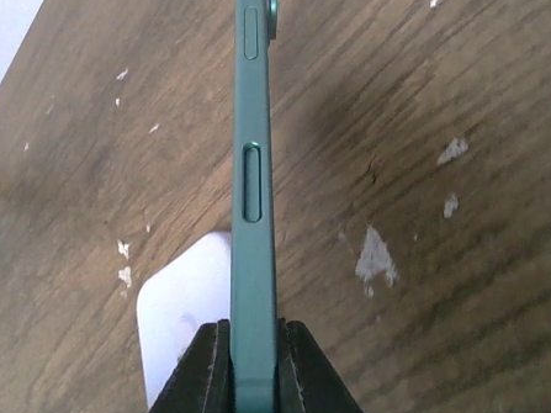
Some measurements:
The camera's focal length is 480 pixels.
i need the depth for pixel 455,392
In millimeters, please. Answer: The camera is 139 millimeters from pixel 455,392.
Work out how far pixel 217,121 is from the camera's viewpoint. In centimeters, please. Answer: It's roughly 23.7 centimeters from the lens.
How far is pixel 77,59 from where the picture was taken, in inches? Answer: It's about 15.4 inches away.
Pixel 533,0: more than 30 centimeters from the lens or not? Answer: no
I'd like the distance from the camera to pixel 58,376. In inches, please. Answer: Roughly 12.4 inches.
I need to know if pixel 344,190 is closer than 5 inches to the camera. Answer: no
